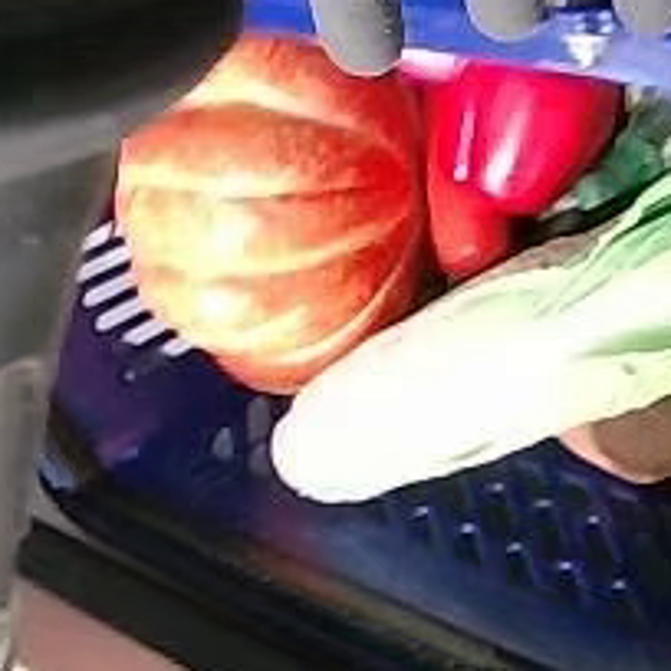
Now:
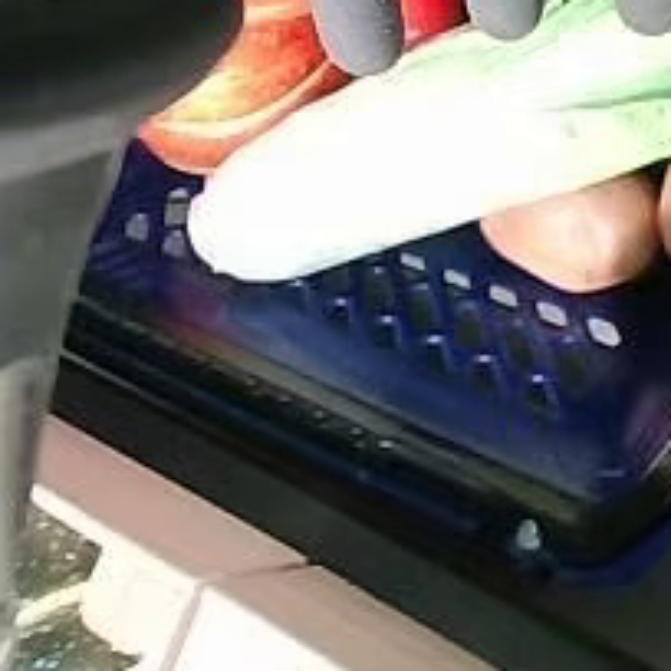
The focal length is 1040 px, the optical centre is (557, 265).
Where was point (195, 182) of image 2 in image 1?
[278, 402]
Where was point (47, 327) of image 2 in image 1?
on the gripper
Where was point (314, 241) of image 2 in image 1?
[394, 468]
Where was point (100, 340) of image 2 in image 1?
[198, 568]
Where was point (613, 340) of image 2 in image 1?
out of view
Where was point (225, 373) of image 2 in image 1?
[324, 606]
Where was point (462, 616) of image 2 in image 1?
out of view
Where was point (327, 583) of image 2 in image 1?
out of view
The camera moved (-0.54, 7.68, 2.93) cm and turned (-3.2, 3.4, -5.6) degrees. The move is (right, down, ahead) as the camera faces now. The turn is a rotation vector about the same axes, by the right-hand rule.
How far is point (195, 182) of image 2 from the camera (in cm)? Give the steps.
Same point in image 1: (278, 402)
Lens distortion: small
Without the rotation = (278, 402) rotated by (3.2, -3.4, 5.6) degrees = (203, 314)
Shift in y = 314 - 182 = 132 px
Pixels from centre = 314 - 265 = 49 px
Depth = (focal length * move down - pixels from centre * move ahead) / shift = (1040 * 7.68 - 49 * 2.93) / 132 = (7987.2 - 143.57) / 132 = 7843.63 / 132 = 59.4 cm
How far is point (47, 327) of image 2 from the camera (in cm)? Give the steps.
Same point in image 1: it moves with the camera, so can't triangulate
Depth ~ 6.3 cm
